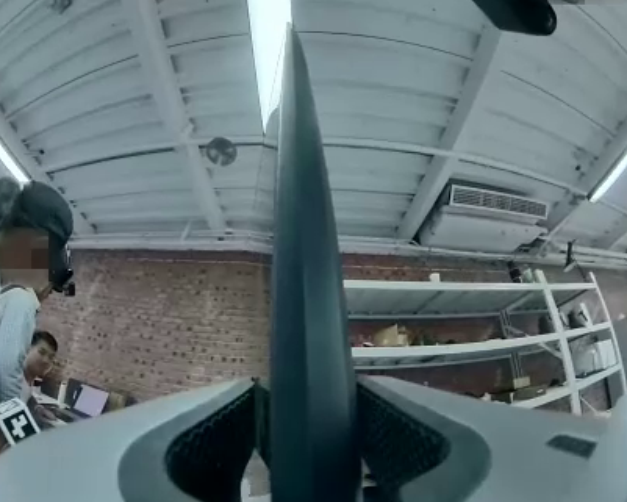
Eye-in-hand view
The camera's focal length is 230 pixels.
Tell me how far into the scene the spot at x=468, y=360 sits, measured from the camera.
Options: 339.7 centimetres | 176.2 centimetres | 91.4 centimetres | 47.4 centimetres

176.2 centimetres

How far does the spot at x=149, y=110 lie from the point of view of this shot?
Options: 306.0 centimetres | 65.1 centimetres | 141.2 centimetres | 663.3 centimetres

141.2 centimetres

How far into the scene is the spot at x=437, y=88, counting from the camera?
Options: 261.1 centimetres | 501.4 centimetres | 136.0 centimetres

136.0 centimetres

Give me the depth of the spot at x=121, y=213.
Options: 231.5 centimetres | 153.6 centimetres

231.5 centimetres

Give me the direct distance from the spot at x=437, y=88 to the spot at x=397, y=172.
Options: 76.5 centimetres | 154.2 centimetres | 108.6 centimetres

76.5 centimetres

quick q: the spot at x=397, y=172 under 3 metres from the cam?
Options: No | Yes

Yes

